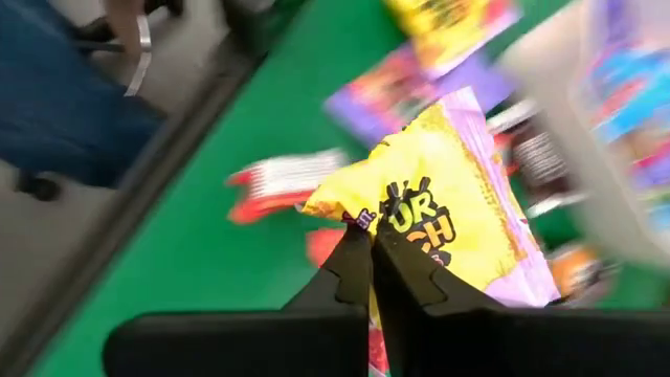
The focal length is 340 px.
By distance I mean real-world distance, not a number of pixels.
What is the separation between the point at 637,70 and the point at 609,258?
0.129 m

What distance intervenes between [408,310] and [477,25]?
0.214 m

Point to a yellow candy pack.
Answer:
(450,224)

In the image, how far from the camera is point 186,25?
32.14 inches

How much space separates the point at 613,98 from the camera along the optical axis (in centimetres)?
21.7

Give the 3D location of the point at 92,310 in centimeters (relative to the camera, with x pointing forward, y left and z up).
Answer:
(18.7, 13.2, -6.7)

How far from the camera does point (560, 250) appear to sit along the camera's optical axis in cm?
22.7

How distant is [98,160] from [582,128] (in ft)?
1.589

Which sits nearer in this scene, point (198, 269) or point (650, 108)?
point (198, 269)

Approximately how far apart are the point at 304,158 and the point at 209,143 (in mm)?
57

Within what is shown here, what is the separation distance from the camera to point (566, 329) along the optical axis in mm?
35

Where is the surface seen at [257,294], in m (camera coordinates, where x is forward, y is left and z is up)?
(0.206, 0.045, -0.064)

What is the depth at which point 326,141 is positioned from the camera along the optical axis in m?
0.215

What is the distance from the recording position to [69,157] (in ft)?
1.281

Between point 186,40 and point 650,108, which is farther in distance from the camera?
point 186,40

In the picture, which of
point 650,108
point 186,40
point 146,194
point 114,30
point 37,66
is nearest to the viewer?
point 146,194

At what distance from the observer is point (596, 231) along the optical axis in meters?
0.238

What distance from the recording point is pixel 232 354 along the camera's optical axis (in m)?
0.036
